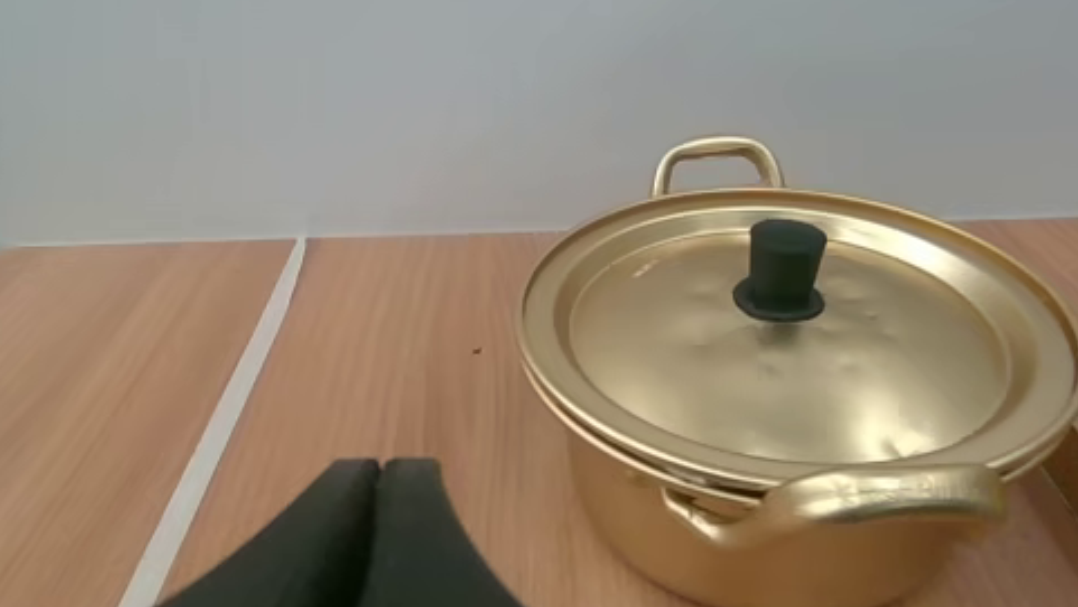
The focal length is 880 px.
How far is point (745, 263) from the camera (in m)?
0.306
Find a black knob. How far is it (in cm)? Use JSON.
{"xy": [790, 247], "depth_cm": 26.3}
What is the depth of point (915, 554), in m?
0.238
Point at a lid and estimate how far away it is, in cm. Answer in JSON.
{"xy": [754, 337], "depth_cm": 26.5}
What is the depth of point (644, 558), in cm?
27.1
